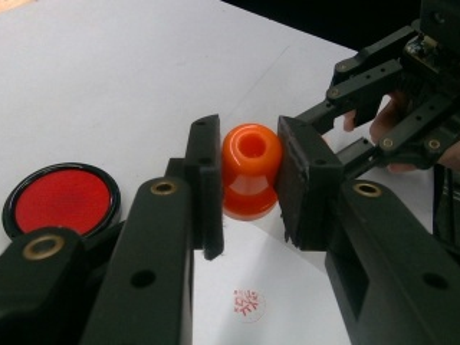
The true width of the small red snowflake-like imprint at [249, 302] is 1.8 cm.
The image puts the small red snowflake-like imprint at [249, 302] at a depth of 19.0 cm.
